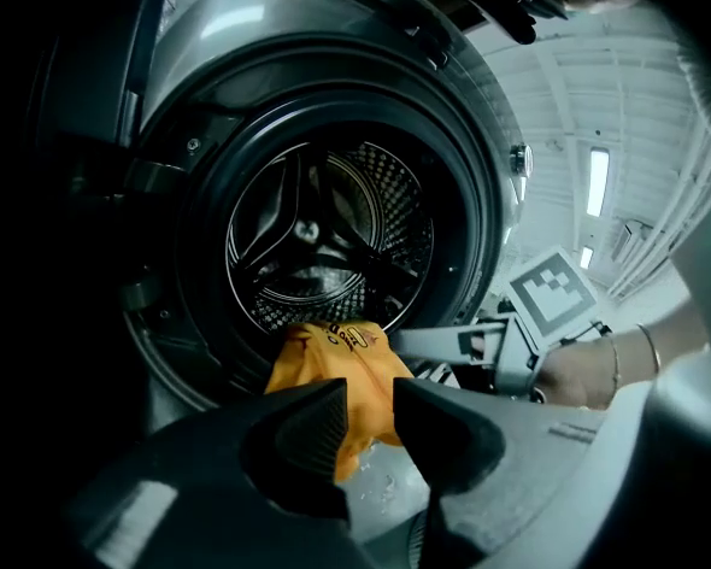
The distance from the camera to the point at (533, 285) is 10.1 cm.
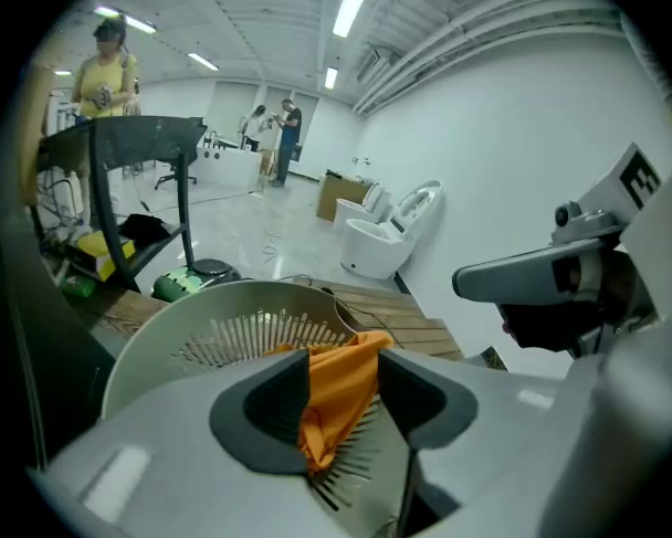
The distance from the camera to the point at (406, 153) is 174.7 cm.
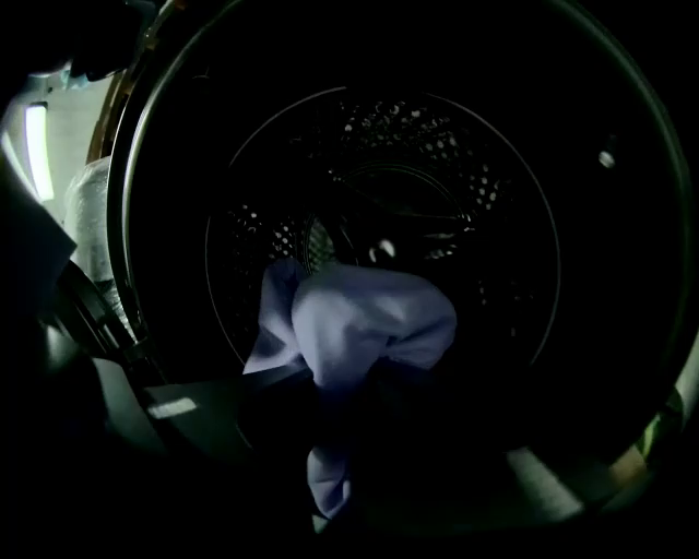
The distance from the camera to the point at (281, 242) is 42.1 cm.
